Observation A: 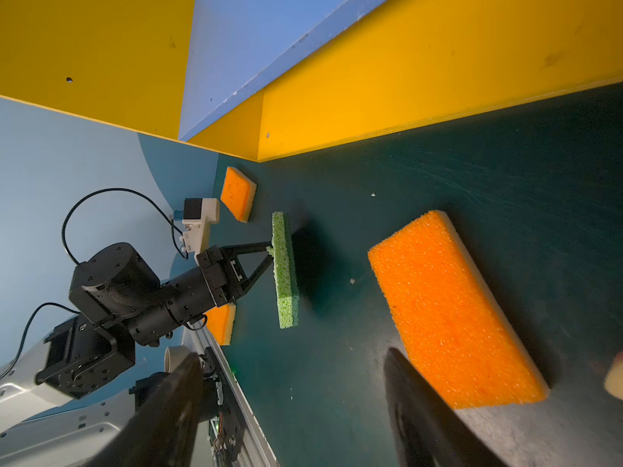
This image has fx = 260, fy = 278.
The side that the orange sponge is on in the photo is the right.
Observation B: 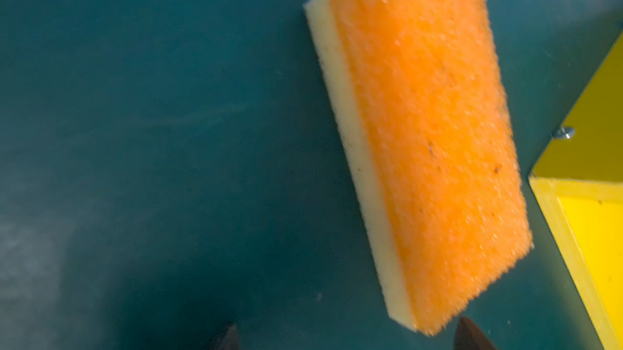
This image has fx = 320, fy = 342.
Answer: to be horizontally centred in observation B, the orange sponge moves left.
